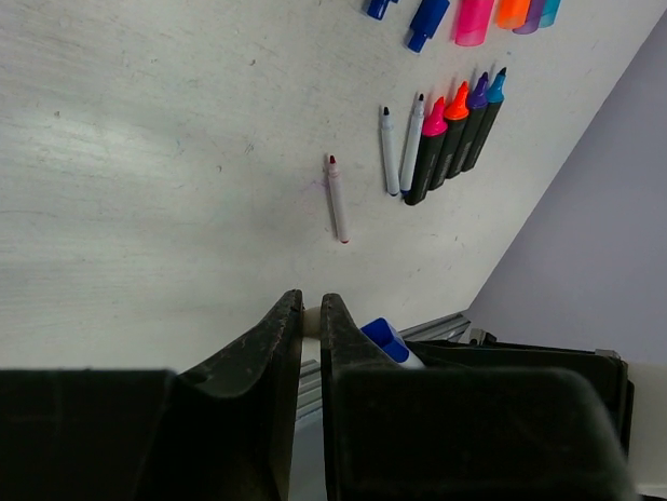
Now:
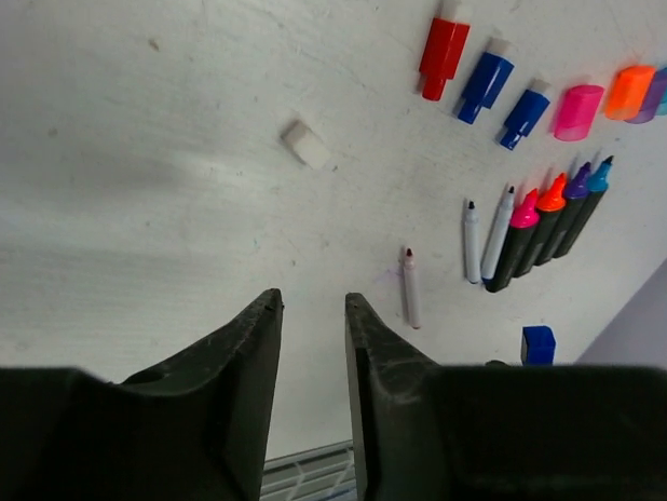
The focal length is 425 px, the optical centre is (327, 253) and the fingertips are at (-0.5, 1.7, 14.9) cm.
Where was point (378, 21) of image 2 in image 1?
out of view
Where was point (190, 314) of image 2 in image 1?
[117, 225]
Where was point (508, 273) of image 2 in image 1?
[424, 185]
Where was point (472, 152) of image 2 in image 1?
[383, 55]
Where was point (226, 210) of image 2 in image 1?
[143, 102]
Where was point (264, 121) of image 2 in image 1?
out of view
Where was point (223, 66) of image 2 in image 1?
out of view
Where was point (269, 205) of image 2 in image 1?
[189, 99]
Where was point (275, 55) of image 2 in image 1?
out of view
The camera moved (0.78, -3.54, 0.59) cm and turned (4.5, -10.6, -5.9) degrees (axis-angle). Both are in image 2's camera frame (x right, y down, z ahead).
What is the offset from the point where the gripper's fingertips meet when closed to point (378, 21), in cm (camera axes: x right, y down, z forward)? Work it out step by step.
Match in image 1: out of view, so can't triangulate
Depth by eye ≈ 17.1 cm
Right of the camera = (x − centre x) × depth / focal length = (378 − 327) × 17.1 / 425 = 2.1 cm
Down from the camera = (y − centre y) × depth / focal length = (21 − 253) × 17.1 / 425 = -9.3 cm
Offset = (right, down, depth) − fingertips = (2.1, -9.3, 17.1) − (-0.5, 1.7, 14.9) = (2.6, -11.0, 2.2) cm
Between the fingers? no
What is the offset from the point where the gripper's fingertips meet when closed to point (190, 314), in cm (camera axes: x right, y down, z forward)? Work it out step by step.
Match in image 1: (117, 225)
Lens distortion: small
Corrected for the turn = (117, 225) rotated by (-4.5, 10.6, 5.9) degrees = (210, 243)
Disparity in y = 243 − 314 = -71 px
Pixels from centre = 243 − 253 = -10 px
Depth = (focal length × move down − pixels from centre × move ahead) / disparity = (425 × (-3.54) − (-10) × 0.59) / (-71) = (-1504.5 − (-5.9)) / (-71) = -1498.6 / (-71) = 21.1 cm
Right of the camera = (x − centre x) × depth / focal length = (190 − 327) × 21.1 / 425 = -6.8 cm
Down from the camera = (y − centre y) × depth / focal length = (314 − 253) × 21.1 / 425 = 3.0 cm
Offset = (right, down, depth) − fingertips = (-6.8, 3.0, 21.1) − (-0.5, 1.7, 14.9) = (-6.3, 1.3, 6.2) cm
Between the fingers? no
